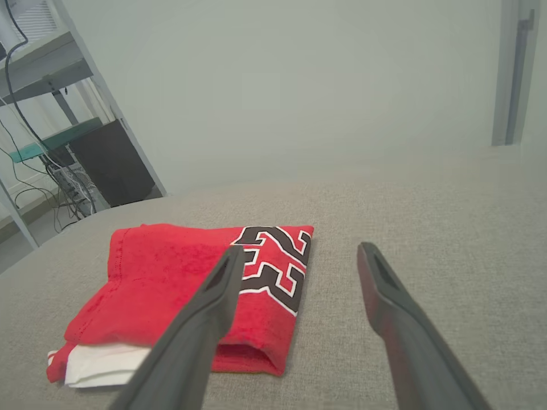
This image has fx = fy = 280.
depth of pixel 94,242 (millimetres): 474
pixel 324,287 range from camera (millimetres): 226
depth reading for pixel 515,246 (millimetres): 202
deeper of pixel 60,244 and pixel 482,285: pixel 60,244
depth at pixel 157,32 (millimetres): 732
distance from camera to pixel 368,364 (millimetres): 165
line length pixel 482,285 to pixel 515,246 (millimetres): 52
